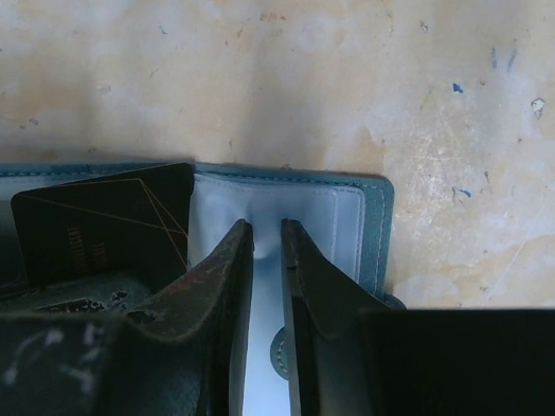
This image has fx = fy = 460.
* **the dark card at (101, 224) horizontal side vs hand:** Left
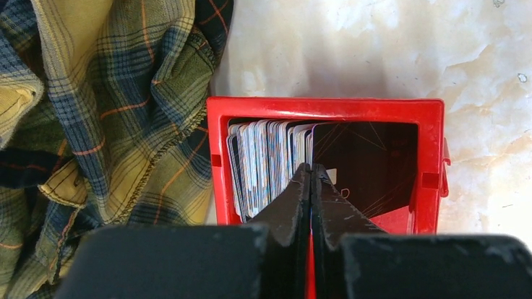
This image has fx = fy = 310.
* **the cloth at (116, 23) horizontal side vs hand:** Left
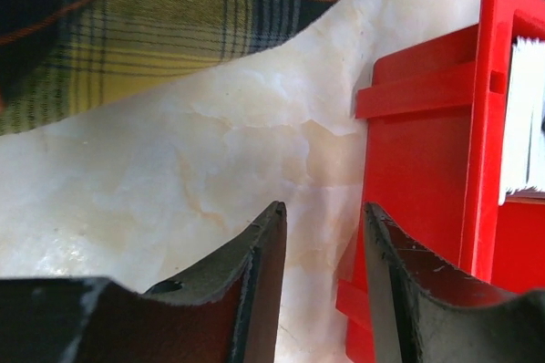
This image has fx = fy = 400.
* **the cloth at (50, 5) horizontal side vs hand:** Left
